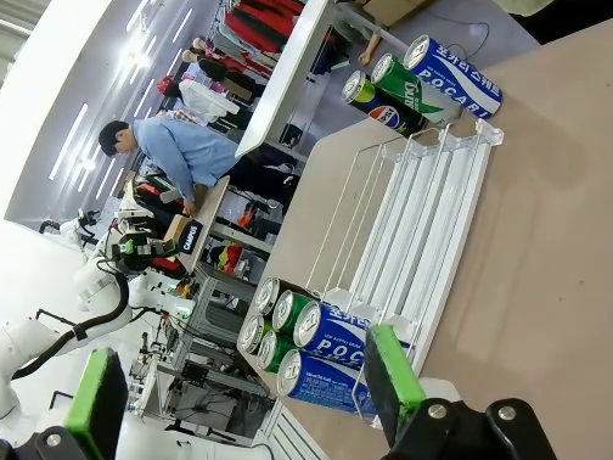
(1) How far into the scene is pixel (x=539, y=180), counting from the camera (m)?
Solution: 0.43m
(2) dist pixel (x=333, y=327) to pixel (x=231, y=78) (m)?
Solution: 4.33m
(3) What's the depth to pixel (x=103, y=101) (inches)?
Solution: 176in
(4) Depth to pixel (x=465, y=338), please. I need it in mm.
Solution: 443mm
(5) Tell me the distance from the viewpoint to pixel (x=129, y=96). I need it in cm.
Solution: 459cm
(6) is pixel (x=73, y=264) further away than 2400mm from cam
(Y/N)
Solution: Y
